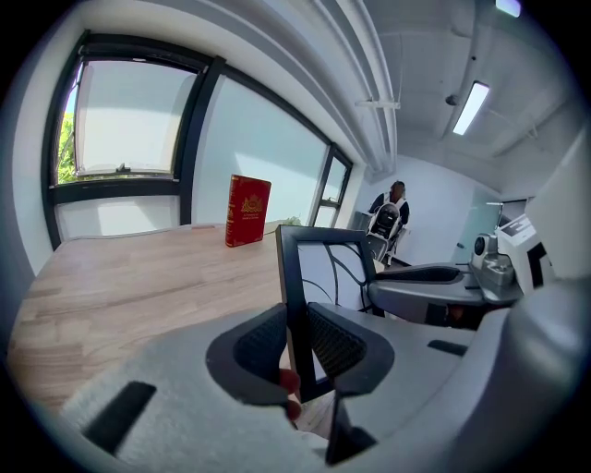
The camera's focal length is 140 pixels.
Query: Relative to pixel [178, 192], how far back does pixel [285, 213] sit? Answer in cm. Tell me briefly.
Result: 100 centimeters, approximately.
Query: If I'm looking through this camera, how far away is pixel [421, 248]? Answer in cm. Answer in a sentence.
Result: The depth is 249 centimeters.
Query: Where along the depth axis is pixel [223, 249], counting from the camera? Answer in cm. Answer in a sentence.
Result: That's 48 centimeters.
Query: Say the depth of pixel [284, 292]. Answer in cm. Tell me briefly.
Result: Close to 11 centimeters.
Query: Depth estimate for pixel [374, 127], please. Answer in cm. Tell me briefly.
Result: Looks like 130 centimeters.
Query: depth of pixel [198, 126]
Answer in cm. Tell me briefly.
Result: Approximately 60 centimeters.
Query: Quick check: how far is pixel [198, 126] from pixel [421, 248]? Answer in cm. Tell me briefly.
Result: approx 400 centimeters
